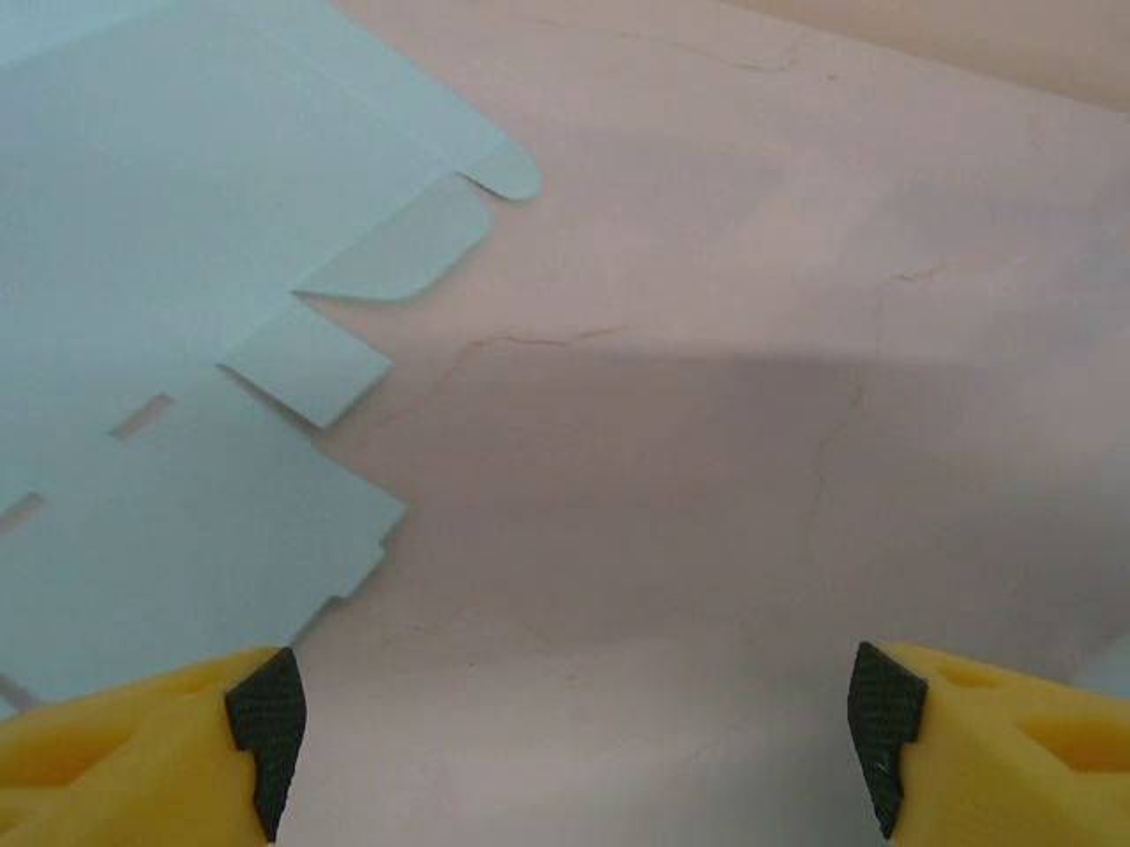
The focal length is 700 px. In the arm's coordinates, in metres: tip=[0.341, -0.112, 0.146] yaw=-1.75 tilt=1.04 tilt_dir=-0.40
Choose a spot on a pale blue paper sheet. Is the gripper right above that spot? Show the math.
Pale blue paper sheet: pixel (214, 157)
Where the gripper would land: (422, 768)
Gap right in the image ≈ -0.105 m
Gap up in the image ≈ 0.214 m
Image right, in the arm's axes = (cos(yaw), sin(yaw)) = (cos(-1.75), sin(-1.75)) = (-0.178, -0.984)
Image up, in the arm's axes = (-sin(yaw), cos(yaw)) = (0.984, -0.178)
Move = gap right × image right + gap up × image up = -0.105 × (-0.178, -0.984) + 0.214 × (0.984, -0.178) = (0.229, 0.065) m
New position = tip + move = (0.341, -0.112) + (0.229, 0.065) = (0.570, -0.047) m
Length of the move = √(0.229² + 0.065²) = 0.238 m
Lined up (within 0.02 m)? 0.238 ≥ 0.02, so no
